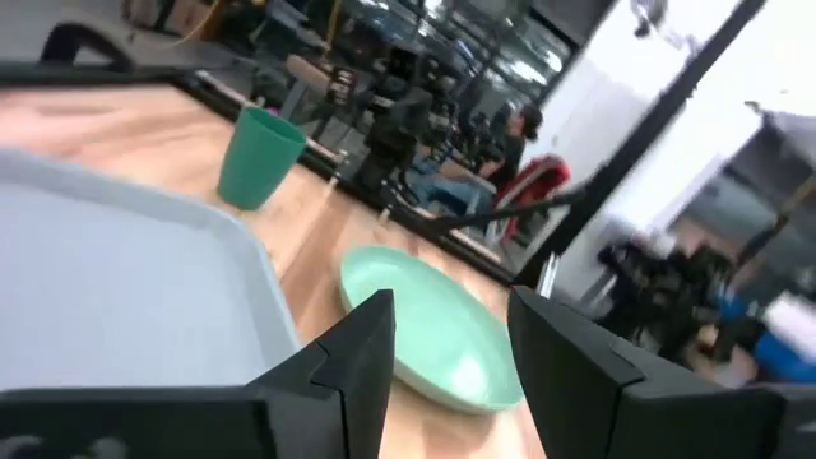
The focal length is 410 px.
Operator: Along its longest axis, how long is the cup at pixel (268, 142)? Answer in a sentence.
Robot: The length of the cup at pixel (268, 142) is about 11.7 cm.
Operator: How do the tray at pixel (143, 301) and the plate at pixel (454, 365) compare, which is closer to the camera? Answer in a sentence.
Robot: Depth-wise, of the tray at pixel (143, 301) and the plate at pixel (454, 365), the nearer is the tray.
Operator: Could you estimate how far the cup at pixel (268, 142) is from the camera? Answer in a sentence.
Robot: The camera depth at the cup at pixel (268, 142) is 43.6 cm.
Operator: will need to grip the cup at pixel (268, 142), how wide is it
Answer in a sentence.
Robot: The cup at pixel (268, 142) is roughly 6.5 cm across.
